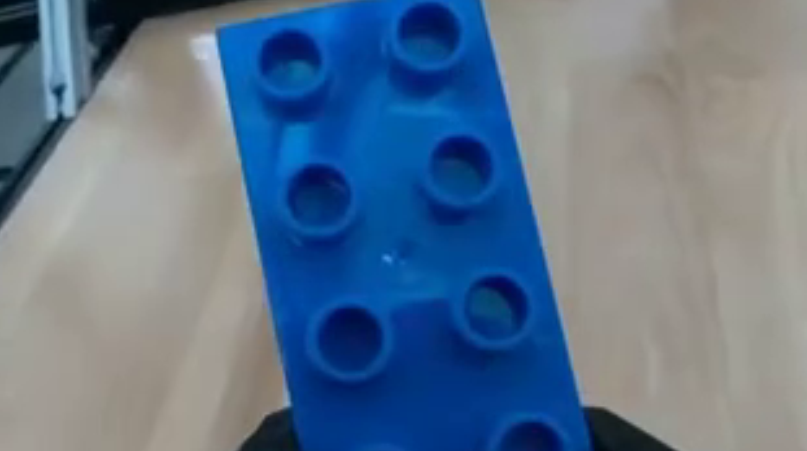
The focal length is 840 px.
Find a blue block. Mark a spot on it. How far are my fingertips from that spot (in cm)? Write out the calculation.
Where the fingertips would meet: at (431, 446), depth ~ 10.9 cm
Blue block: at (408, 260), depth ~ 9.7 cm
Ahead = object depth - fingertip depth = 9.7 - 10.9 = -1.2 cm
Right of the fingertips ~ -0.4 cm
Down from the fingertips ~ -2.4 cm
Total distance = sqrt(ahead**2 + right**2 + down**2) = sqrt((-1.2)**2 + (-0.4)**2 + (-2.4)**2) = 2.7 cm
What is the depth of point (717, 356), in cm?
24.9
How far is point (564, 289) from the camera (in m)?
0.283
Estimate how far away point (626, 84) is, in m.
0.354
